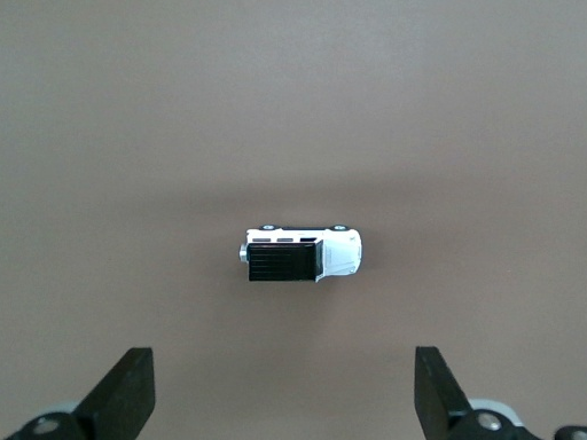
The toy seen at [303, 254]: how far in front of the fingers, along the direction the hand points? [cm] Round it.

29 centimetres

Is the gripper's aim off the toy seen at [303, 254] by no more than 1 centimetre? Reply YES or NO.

NO

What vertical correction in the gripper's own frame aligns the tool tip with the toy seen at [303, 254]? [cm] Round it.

down: 3 centimetres

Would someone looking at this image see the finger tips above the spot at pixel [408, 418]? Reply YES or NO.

YES

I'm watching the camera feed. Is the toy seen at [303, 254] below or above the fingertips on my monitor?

above

